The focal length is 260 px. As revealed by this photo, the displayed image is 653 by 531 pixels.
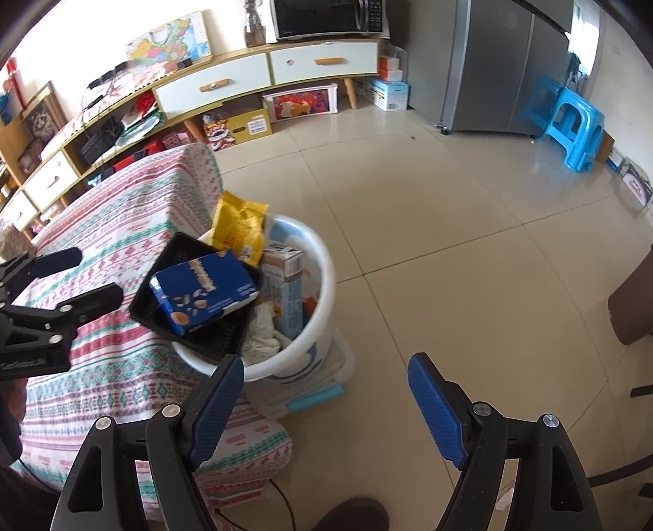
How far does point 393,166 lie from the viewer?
842 mm

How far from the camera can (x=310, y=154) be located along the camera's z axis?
0.907 meters

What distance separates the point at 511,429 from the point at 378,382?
0.446 meters

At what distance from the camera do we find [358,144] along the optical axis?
0.937m

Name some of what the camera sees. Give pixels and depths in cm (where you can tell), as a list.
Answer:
- long white-drawered sideboard (223, 88): 84.0 cm
- pale blue handle (321, 395): 34.8 cm
- blue plastic stool (573, 129)
- yellow snack bag (239, 226): 28.5 cm
- blue carton (203, 291): 21.6 cm
- microwave (327, 10)

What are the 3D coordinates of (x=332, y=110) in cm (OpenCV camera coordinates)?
(2.6, -75.2, 111.3)

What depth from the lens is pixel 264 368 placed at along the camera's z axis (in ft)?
0.660

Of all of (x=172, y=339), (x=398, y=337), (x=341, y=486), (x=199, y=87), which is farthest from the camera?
(x=199, y=87)

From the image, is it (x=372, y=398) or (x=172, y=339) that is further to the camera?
(x=372, y=398)

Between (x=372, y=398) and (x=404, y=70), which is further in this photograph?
(x=404, y=70)

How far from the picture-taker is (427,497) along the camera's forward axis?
0.322 m

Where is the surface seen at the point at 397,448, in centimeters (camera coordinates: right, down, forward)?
(13.3, 33.7, 38.9)

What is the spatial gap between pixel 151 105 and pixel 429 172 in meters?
1.172

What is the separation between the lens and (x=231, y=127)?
0.932 meters

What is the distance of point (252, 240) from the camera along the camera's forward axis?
288 mm

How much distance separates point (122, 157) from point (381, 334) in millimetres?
1324

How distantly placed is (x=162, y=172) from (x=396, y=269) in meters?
0.544

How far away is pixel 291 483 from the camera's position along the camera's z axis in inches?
14.05
